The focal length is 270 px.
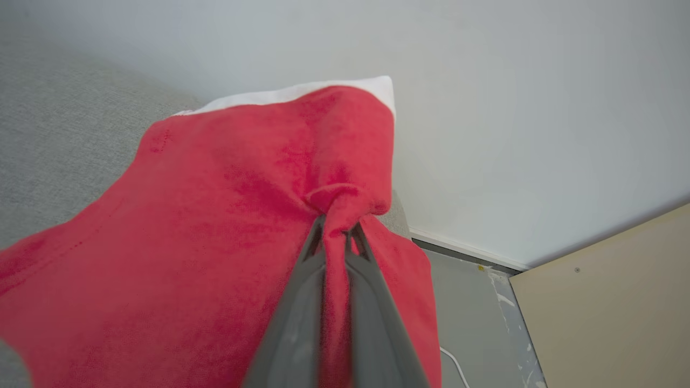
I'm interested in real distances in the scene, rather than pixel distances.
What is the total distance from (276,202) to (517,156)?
0.517 meters

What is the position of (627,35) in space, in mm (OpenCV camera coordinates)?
(374, -236, 323)

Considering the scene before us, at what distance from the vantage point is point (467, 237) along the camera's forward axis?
0.694 metres

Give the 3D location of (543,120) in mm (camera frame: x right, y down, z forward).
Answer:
(327, -154, 428)

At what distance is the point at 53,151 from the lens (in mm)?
164

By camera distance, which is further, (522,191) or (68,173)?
(522,191)

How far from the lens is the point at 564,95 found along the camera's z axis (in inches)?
15.55

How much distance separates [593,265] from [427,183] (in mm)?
501

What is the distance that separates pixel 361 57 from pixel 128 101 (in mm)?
281

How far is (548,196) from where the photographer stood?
562 millimetres

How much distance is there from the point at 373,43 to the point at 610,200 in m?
0.622

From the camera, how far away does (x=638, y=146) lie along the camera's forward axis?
1.475 ft

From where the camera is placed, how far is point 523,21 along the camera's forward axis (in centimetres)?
32.5

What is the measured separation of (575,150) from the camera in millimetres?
468

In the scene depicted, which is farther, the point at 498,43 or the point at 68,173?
the point at 498,43

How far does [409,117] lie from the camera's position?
43.4cm

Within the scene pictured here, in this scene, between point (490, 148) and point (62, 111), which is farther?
point (490, 148)
